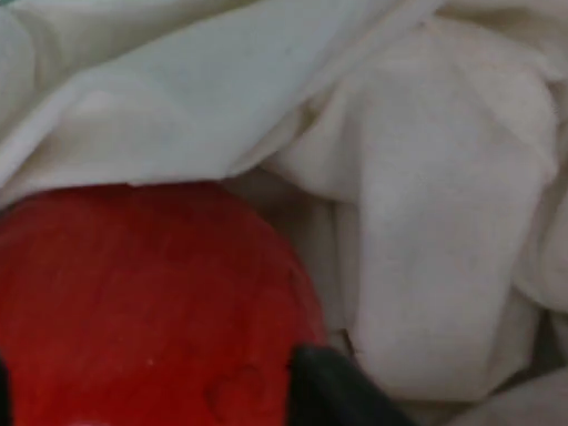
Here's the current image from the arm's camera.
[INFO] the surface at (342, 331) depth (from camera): 21.6 centimeters
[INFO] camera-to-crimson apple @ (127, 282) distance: 16.5 centimeters
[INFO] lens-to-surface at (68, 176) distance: 17.2 centimeters
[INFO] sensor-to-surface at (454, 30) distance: 18.8 centimeters
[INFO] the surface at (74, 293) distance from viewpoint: 16.4 centimeters
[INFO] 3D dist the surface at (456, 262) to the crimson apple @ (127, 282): 6.7 centimeters
